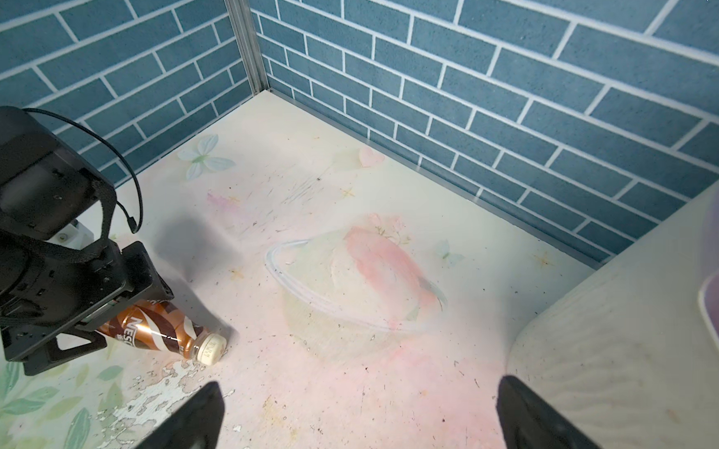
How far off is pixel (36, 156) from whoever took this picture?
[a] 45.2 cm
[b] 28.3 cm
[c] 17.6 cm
c
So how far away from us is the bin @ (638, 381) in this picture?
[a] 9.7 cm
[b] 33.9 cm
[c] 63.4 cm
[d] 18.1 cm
d
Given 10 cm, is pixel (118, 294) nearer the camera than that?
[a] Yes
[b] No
b
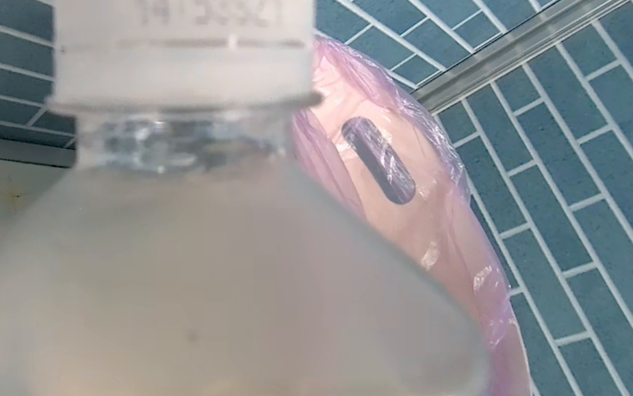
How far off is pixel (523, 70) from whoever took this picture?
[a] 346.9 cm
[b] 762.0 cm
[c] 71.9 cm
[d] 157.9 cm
c
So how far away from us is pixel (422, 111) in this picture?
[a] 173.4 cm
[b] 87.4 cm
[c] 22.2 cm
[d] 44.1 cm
d
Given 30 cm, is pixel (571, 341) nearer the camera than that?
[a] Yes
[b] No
b
